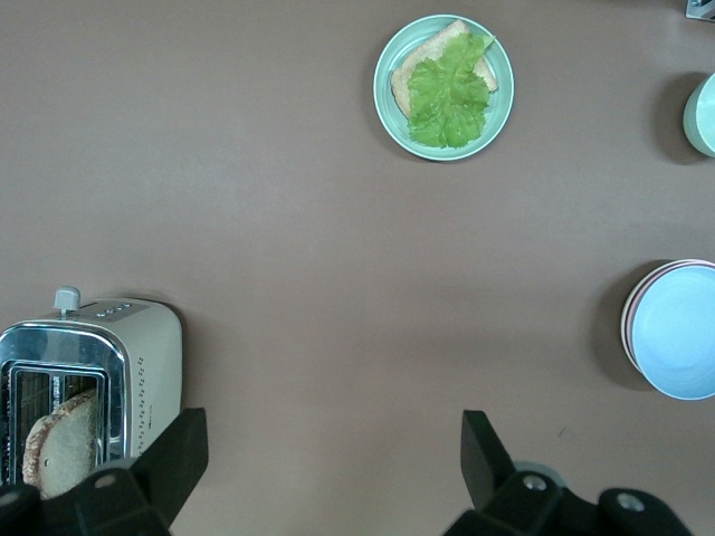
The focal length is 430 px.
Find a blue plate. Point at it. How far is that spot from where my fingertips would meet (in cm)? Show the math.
Where the fingertips would meet: at (333, 436), depth: about 16.4 cm
Blue plate: at (682, 334), depth: about 66.2 cm
Ahead = object depth - fingertip depth = 66.2 - 16.4 = 49.8 cm
Right of the fingertips: about 50.6 cm
Down from the fingertips: about 3.3 cm
Distance = sqrt(ahead^2 + right^2 + down^2) = sqrt(49.8^2 + 50.6^2 + 3.3^2) = 71.1 cm
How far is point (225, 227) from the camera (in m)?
0.63
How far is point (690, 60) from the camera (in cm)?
63.5
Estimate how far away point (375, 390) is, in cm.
66.8
